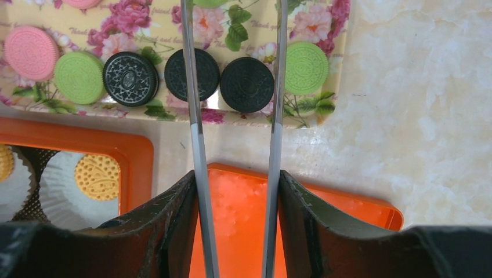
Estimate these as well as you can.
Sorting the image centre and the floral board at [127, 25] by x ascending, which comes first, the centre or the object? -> the object
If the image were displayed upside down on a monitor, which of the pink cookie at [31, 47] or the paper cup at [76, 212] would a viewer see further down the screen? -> the pink cookie
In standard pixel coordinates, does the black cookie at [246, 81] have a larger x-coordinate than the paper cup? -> yes
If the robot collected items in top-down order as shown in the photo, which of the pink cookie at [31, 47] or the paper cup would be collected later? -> the paper cup
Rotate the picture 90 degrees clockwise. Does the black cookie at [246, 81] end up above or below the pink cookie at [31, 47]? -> below
